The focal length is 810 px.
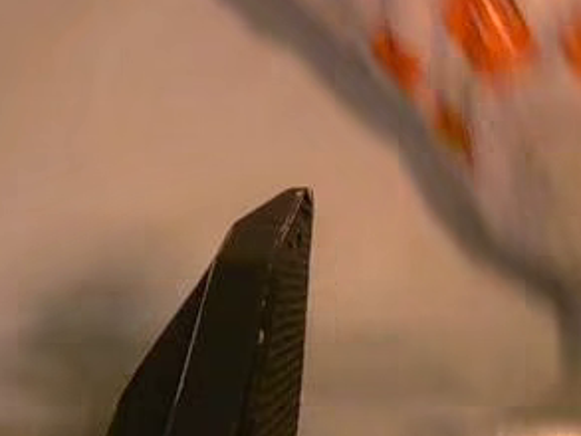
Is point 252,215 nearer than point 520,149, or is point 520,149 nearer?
point 252,215

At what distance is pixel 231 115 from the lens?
41.4 cm

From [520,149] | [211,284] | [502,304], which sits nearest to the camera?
[211,284]

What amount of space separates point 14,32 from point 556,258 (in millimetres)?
330

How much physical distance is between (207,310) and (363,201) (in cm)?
29.8

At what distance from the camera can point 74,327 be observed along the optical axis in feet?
1.384

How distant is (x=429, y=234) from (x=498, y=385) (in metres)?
0.077

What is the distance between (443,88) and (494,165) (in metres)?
0.035

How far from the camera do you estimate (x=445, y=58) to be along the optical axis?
29.2 cm

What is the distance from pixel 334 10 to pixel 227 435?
0.899ft

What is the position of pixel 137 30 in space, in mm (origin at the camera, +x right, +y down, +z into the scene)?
(-82, -102, 444)

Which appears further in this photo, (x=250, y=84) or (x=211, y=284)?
(x=250, y=84)

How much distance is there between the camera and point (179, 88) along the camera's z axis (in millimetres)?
427

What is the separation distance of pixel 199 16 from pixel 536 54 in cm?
22.0

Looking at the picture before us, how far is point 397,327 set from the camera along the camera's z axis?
0.375 m

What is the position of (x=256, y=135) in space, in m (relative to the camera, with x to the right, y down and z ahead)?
(-0.016, -0.041, 0.407)

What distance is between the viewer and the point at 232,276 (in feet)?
0.303

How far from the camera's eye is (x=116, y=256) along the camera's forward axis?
0.418 m

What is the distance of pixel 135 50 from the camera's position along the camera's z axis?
0.441 m

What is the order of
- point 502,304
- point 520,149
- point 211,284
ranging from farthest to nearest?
point 502,304, point 520,149, point 211,284

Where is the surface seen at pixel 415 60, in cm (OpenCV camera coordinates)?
(4.8, -6.0, 30.3)

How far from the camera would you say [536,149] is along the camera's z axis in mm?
276

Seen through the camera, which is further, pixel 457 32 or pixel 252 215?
pixel 457 32
